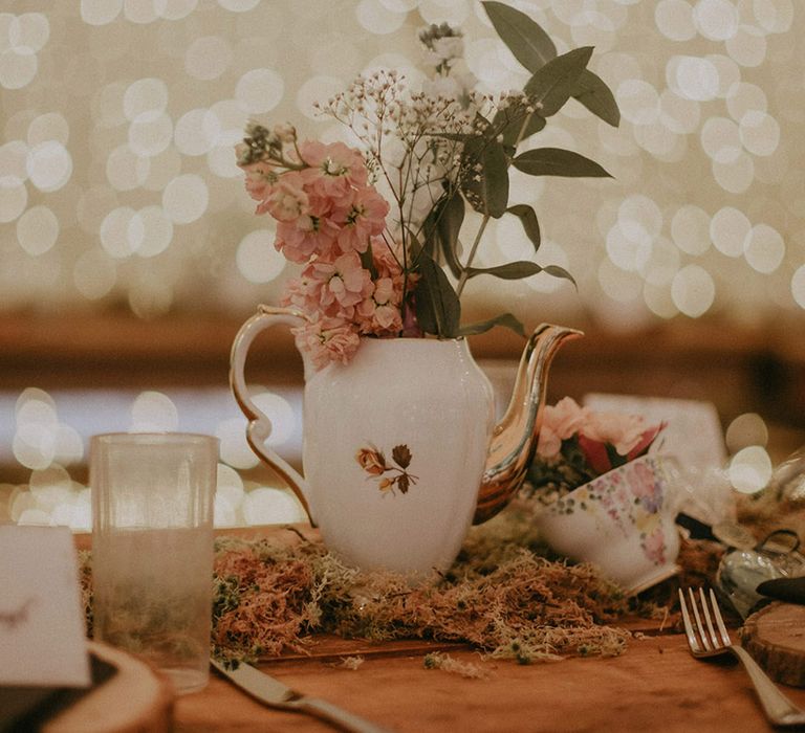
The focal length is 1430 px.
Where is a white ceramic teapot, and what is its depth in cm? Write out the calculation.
Location: (403, 444)
Edge pixels: (252, 447), (538, 435)
Size in the image = sqrt((538 - 252)^2 + (447 - 435)^2) = 286 px
Actual size ≈ 17.9 cm
Distance = focal length * actual size / size in the image = 1430 * 17.9 / 286 = 89.5 cm
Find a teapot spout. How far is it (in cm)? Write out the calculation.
Location: (519, 422)
Edge pixels: (481, 523), (552, 326)
Size in the image = sqrt((552 - 481)^2 + (523 - 326)^2) = 209 px
Actual size ≈ 13.9 cm
Distance = focal length * actual size / size in the image = 1430 * 13.9 / 209 = 95.1 cm
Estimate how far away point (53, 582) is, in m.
0.688
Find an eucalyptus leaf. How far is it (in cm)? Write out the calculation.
Location: (558, 163)
Edge pixels: (514, 159), (611, 176)
Size in the image = sqrt((611 - 514)^2 + (176 - 159)^2) = 98 px
Actual size ≈ 6.3 cm
Distance = focal length * actual size / size in the image = 1430 * 6.3 / 98 = 91.9 cm
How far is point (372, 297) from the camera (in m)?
0.891
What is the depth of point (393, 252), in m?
0.902
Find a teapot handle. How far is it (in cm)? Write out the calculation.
Location: (251, 408)
Edge pixels: (257, 310), (313, 526)
Size in the image = sqrt((313 - 257)^2 + (526 - 310)^2) = 223 px
Actual size ≈ 14.4 cm
Distance = focal length * actual size / size in the image = 1430 * 14.4 / 223 = 92.3 cm
